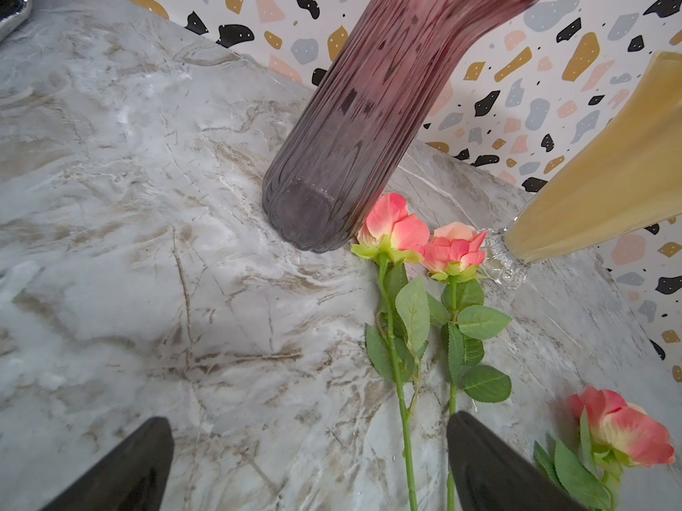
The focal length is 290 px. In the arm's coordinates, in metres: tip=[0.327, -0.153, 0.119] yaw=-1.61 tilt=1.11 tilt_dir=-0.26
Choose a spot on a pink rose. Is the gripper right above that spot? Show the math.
Pink rose: pixel (621, 426)
Spot straight below the gripper: (234, 449)
Error right in the image: about 0.371 m
Error up in the image: about 0.025 m
Image right, in the arm's axes = (cos(yaw), sin(yaw)) = (cos(-1.61), sin(-1.61)) = (-0.039, -0.999)
Image up, in the arm's axes = (-sin(yaw), cos(yaw)) = (0.999, -0.039)
Move = error right * image right + error up * image up = 0.371 * (-0.039, -0.999) + 0.025 * (0.999, -0.039) = (0.011, -0.372) m
Goal = tip + move = (0.327, -0.153) + (0.011, -0.372) = (0.338, -0.525) m
Length of the move = sqrt(0.011^2 + (-0.372)^2) = 0.372 m
Lined up (within 0.02 m)? 0.372 >= 0.02, so no
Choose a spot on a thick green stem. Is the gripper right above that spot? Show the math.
Thick green stem: pixel (382, 258)
Spot straight below the gripper: (234, 449)
Error right in the image: about 0.120 m
Error up in the image: about 0.156 m
Image right, in the arm's axes = (cos(yaw), sin(yaw)) = (cos(-1.61), sin(-1.61)) = (-0.039, -0.999)
Image up, in the arm's axes = (-sin(yaw), cos(yaw)) = (0.999, -0.039)
Move = error right * image right + error up * image up = 0.120 * (-0.039, -0.999) + 0.156 * (0.999, -0.039) = (0.151, -0.126) m
Goal = tip + move = (0.327, -0.153) + (0.151, -0.126) = (0.478, -0.279) m
Length of the move = sqrt(0.151^2 + (-0.126)^2) = 0.197 m
Lined up (within 0.02 m)? 0.197 >= 0.02, so no
